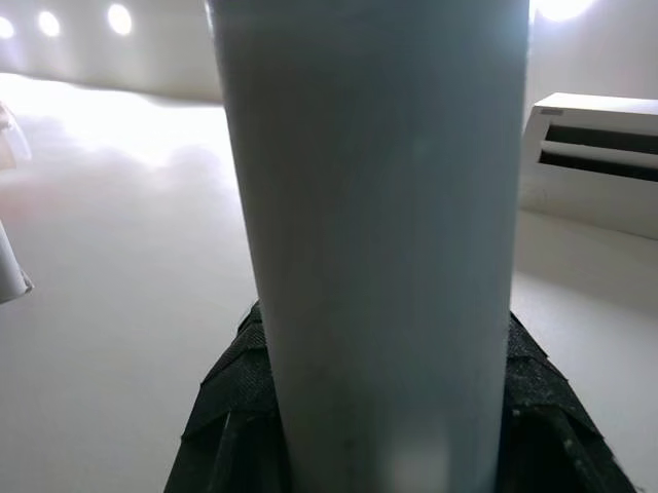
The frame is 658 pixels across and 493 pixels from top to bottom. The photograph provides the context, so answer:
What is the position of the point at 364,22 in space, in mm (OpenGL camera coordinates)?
(4, 25, -48)

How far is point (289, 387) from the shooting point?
0.193 ft

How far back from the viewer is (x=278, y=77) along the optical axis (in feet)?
0.171

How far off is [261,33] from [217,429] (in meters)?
0.054

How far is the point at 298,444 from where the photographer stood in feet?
0.198

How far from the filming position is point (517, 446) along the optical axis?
0.061m

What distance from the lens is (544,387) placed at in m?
0.063

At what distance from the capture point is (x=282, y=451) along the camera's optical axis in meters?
0.062

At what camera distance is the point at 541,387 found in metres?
0.063

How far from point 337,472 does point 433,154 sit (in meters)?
0.046

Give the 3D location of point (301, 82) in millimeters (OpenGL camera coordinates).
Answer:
(-3, 20, -51)

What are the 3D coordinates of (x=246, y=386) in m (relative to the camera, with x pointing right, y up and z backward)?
(-0.013, -0.022, -0.063)

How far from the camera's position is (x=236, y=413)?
5.9cm

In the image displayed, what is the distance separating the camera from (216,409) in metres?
0.061
